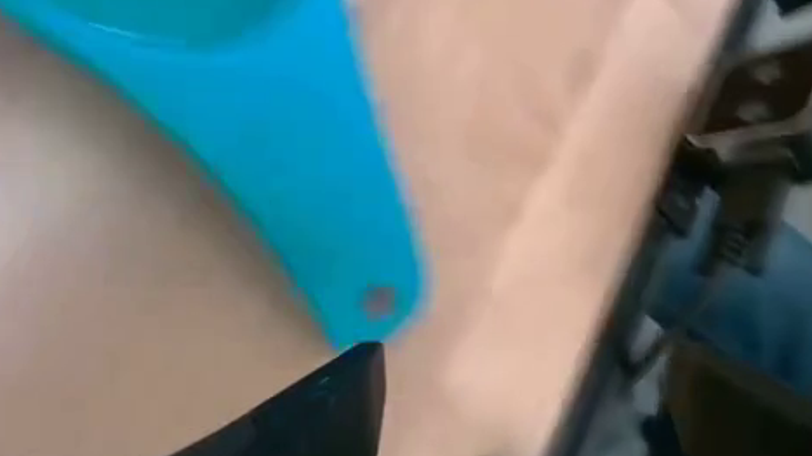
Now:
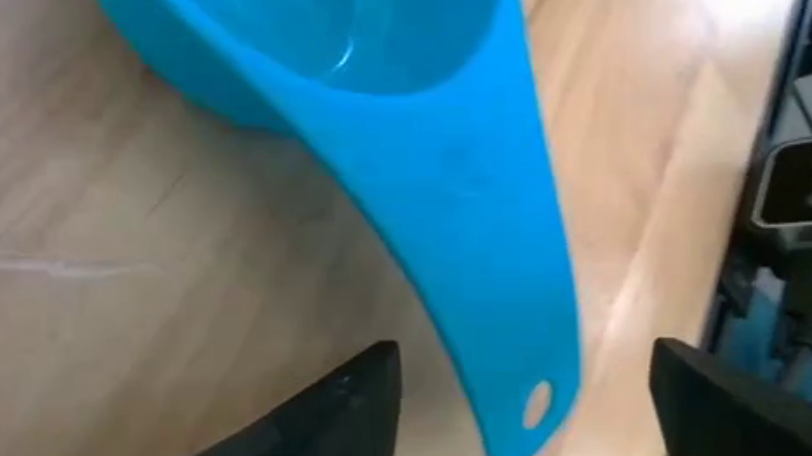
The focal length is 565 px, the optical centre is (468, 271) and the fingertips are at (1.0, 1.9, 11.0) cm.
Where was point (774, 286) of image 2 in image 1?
[708, 203]
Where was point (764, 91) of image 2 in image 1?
[719, 9]
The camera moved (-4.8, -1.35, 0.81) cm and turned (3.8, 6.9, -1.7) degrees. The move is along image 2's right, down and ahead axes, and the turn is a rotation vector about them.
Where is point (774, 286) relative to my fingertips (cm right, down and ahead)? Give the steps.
Match in image 1: (708, 203)
Lens distortion: small
Corrected for the turn = (708, 203) rotated by (-3.8, -6.9, 1.7) degrees = (631, 249)
Shift in x = 631 - 774 = -143 px
Pixels from centre = 631 - 468 = 163 px
Depth = (focal length * move right - pixels from centre * move ahead) / shift = (565 * (-4.8) - 163 * 0.81) / (-143) = (-2712 - 132.03) / (-143) = -2844.03 / (-143) = 19.9 cm
Right of the camera = (x - centre x) * depth / focal length = (774 - 468) * 19.9 / 565 = 10.8 cm
Down from the camera = (y - centre y) * depth / focal length = (286 - 271) * 19.9 / 565 = 0.5 cm
From the fingertips = (right, down, depth) - fingertips = (10.8, 0.5, 19.9) - (1.0, 1.9, 11.0) = (9.8, -1.4, 8.9) cm
Between the fingers? no
